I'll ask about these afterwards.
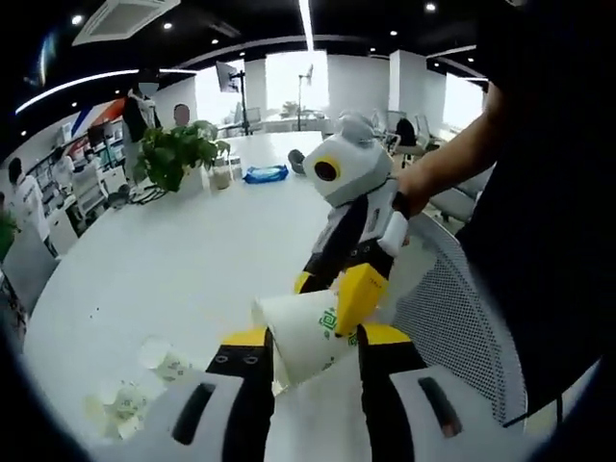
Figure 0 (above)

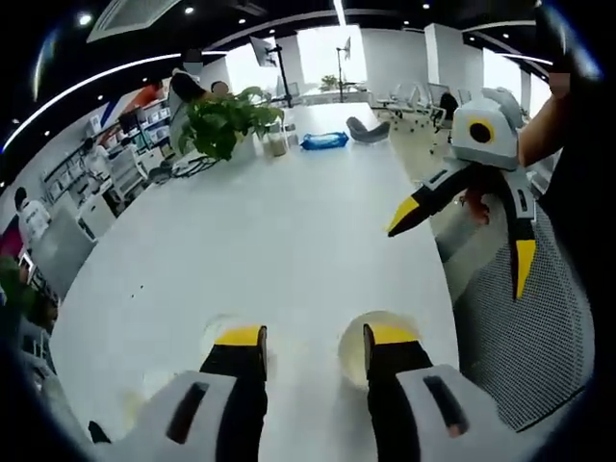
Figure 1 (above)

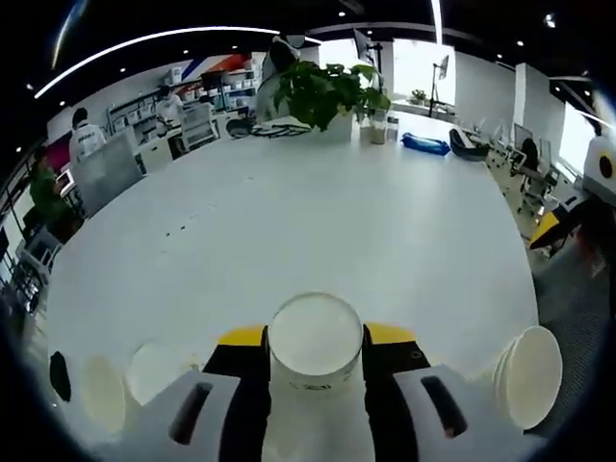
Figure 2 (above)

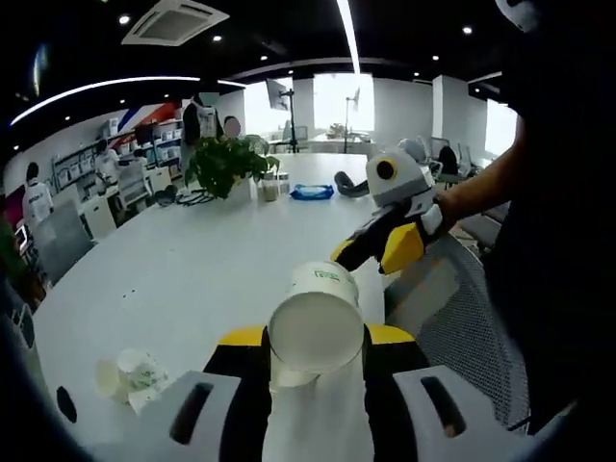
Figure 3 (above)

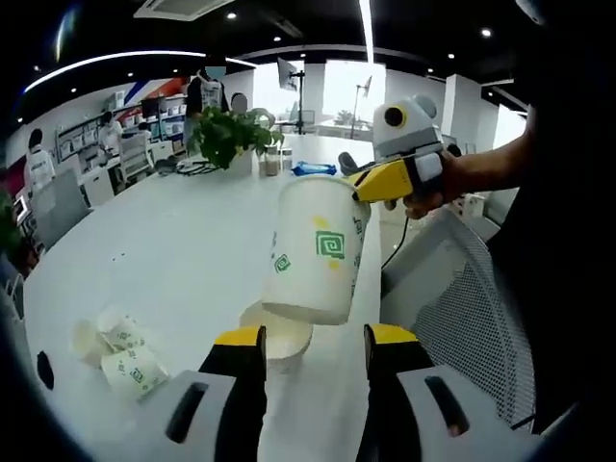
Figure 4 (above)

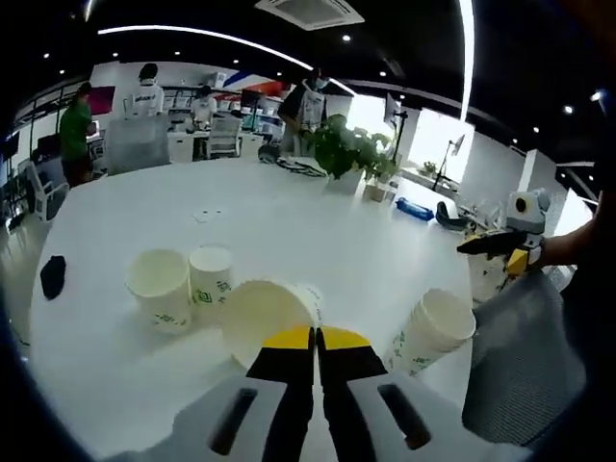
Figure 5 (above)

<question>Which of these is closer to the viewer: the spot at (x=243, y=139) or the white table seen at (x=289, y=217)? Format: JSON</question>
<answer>{"estimate": "white table seen at (x=289, y=217)"}</answer>
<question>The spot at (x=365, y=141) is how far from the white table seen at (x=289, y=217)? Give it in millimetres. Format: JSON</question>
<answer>{"estimate_mm": 461}</answer>
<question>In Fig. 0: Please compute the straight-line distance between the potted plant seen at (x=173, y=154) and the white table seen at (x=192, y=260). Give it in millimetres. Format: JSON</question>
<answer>{"estimate_mm": 386}</answer>
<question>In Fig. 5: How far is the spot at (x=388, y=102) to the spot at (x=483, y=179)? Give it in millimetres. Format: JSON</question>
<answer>{"estimate_mm": 4073}</answer>
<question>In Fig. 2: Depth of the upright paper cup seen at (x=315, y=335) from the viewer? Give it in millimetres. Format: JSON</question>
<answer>{"estimate_mm": 100}</answer>
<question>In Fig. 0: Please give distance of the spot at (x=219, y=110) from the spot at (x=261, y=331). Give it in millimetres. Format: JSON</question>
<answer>{"estimate_mm": 5939}</answer>
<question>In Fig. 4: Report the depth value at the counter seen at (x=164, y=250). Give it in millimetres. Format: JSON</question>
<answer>{"estimate_mm": 390}</answer>
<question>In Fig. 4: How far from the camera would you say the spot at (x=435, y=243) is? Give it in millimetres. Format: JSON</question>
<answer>{"estimate_mm": 291}</answer>
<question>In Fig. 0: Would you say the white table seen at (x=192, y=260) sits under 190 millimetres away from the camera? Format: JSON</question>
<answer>{"estimate": false}</answer>
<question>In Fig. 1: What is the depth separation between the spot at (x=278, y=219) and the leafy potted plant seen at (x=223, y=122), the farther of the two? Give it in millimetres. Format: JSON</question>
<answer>{"estimate_mm": 90}</answer>
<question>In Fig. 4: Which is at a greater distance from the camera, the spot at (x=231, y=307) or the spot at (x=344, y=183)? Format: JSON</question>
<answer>{"estimate": "spot at (x=231, y=307)"}</answer>
